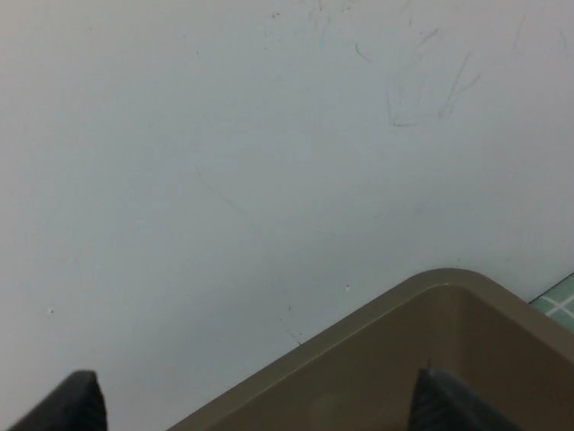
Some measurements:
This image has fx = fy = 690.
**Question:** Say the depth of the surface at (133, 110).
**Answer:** about 28.7 cm

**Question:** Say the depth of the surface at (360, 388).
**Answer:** about 41.3 cm

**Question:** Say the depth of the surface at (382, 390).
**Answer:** about 42.2 cm

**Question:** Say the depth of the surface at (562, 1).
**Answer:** about 36.5 cm

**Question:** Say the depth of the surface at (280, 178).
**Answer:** about 33.9 cm

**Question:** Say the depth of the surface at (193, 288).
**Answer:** about 34.7 cm

